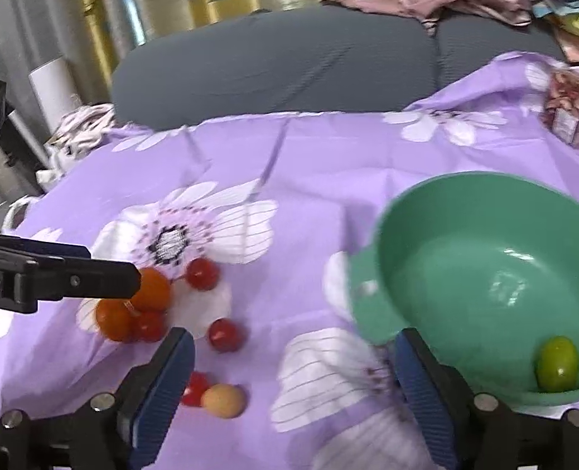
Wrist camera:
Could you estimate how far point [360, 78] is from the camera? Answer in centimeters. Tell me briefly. In this image, the depth of point [360, 78] is roughly 60.4 cm.
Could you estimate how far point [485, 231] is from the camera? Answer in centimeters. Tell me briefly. In this image, the depth of point [485, 231] is roughly 27.5 cm.
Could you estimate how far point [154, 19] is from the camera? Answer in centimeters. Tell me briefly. In this image, the depth of point [154, 19] is roughly 94.3 cm.
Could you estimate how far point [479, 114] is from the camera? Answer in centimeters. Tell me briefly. In this image, the depth of point [479, 114] is roughly 53.2 cm.
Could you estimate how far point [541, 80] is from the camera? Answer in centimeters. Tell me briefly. In this image, the depth of point [541, 80] is roughly 45.4 cm.
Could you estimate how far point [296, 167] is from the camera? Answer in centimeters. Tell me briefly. In this image, the depth of point [296, 167] is roughly 45.9 cm.
